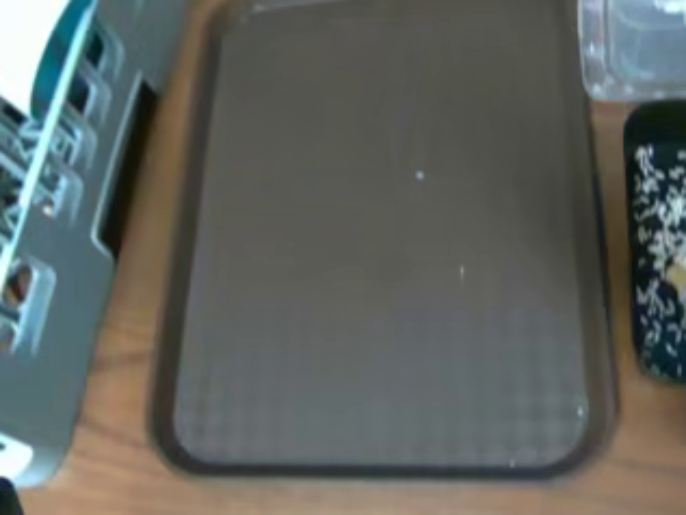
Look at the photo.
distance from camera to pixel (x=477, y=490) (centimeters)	41.8
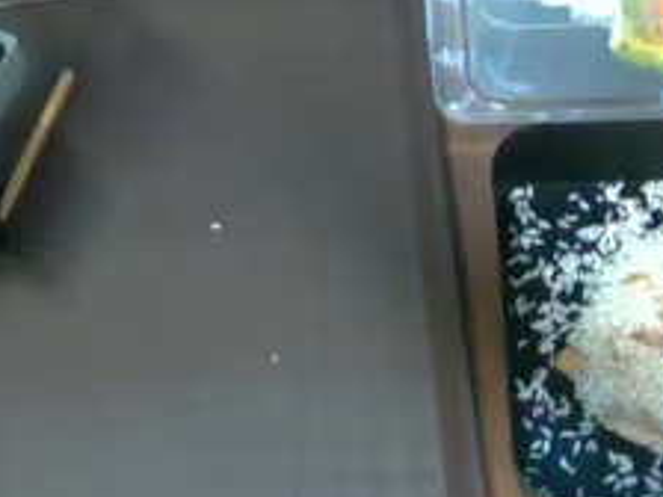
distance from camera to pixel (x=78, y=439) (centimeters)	46.9
